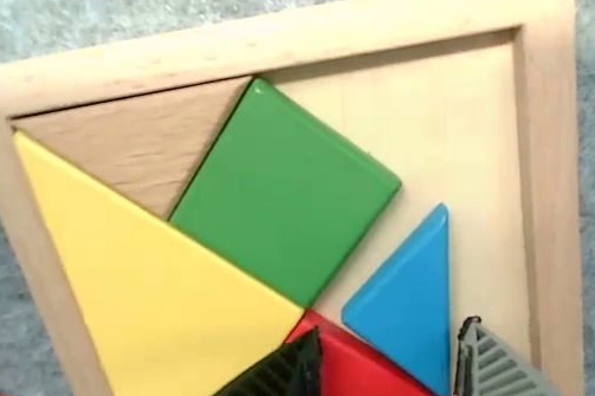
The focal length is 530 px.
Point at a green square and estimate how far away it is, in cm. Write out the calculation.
Position in the image: (284, 195)
Opposite edges: (211, 147), (354, 247)
Apparent size = √((354 − 211)² + (247 − 147)²) = 174 px
Physical size ≈ 3.5 cm
Depth = focal length × physical size / apparent size = 530 × 3.5 / 174 = 10.7 cm
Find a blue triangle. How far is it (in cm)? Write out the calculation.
Position in the image: (408, 304)
Opposite edges: (345, 302), (449, 301)
Apparent size = √((449 − 345)² + (302 − 301)²) = 104 px
Physical size ≈ 2.4 cm
Depth = focal length × physical size / apparent size = 530 × 2.4 / 104 = 12.2 cm
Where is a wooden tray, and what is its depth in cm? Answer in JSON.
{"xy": [550, 162], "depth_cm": 11.0}
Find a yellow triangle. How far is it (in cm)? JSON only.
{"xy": [149, 304], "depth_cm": 11.8}
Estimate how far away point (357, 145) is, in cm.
11.4
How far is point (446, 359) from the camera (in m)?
0.120
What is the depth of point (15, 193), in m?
0.110
